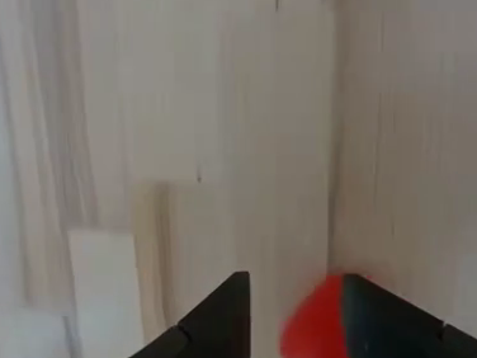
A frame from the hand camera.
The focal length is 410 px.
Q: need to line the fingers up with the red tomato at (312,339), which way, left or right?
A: right
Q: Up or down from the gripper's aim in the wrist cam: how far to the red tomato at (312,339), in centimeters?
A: down: 4.1 centimetres
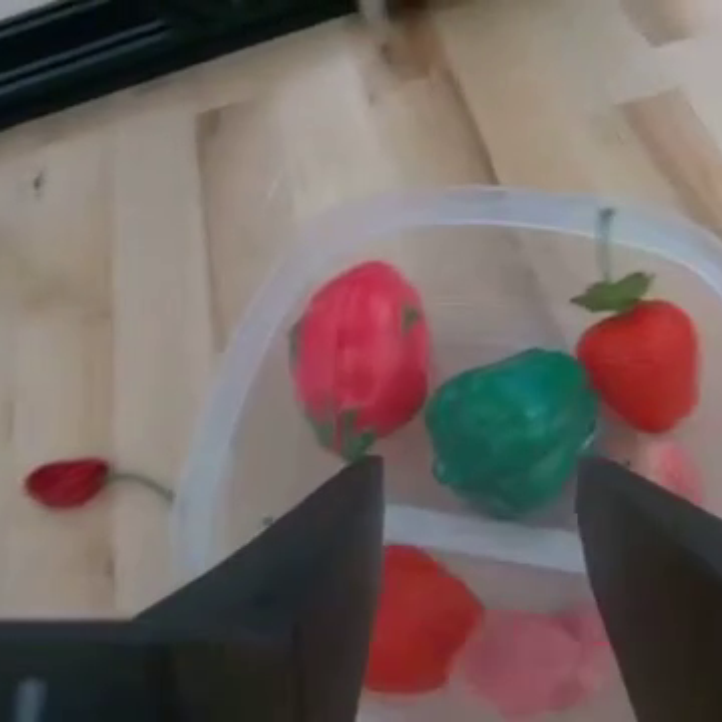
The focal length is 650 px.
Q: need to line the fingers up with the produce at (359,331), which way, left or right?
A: left
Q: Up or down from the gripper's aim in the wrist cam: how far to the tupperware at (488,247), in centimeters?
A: up: 0.6 centimetres
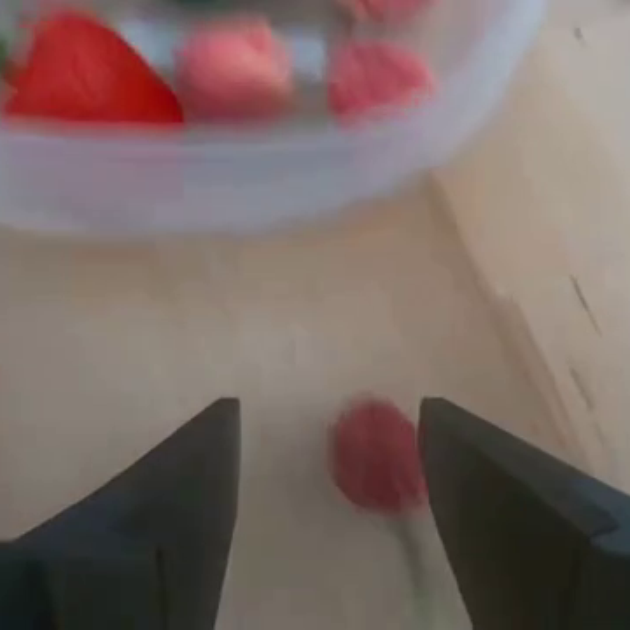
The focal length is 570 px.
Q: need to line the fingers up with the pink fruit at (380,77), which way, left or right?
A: right
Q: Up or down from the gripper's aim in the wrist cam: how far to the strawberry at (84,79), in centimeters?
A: up: 6.1 centimetres
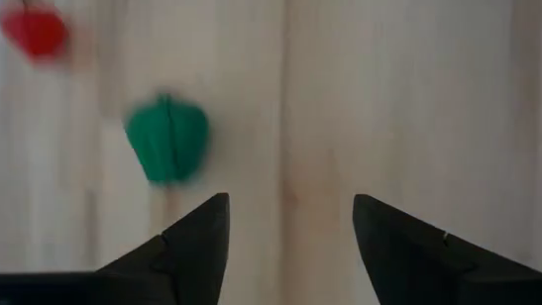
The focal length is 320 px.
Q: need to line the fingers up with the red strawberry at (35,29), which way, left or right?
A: left
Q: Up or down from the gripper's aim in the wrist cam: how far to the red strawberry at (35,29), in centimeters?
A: up: 6.3 centimetres
